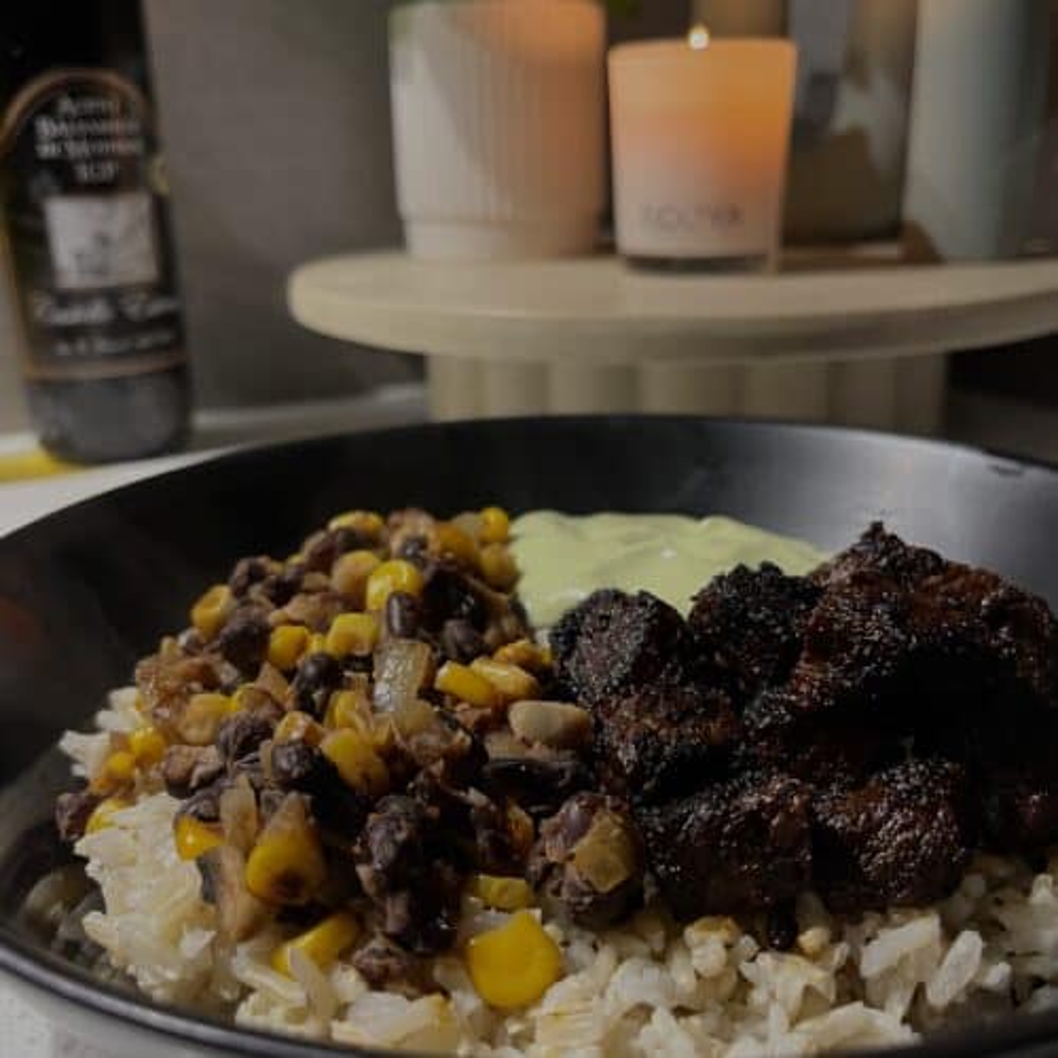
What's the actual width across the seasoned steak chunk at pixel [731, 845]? The span of the seasoned steak chunk at pixel [731, 845] from edge to edge is 2.7cm.
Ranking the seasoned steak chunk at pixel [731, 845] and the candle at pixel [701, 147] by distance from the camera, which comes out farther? Between the seasoned steak chunk at pixel [731, 845] and the candle at pixel [701, 147], the more distant from the lens is the candle.
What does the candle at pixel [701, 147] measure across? Edge to edge, the candle at pixel [701, 147] spans 8.3cm.
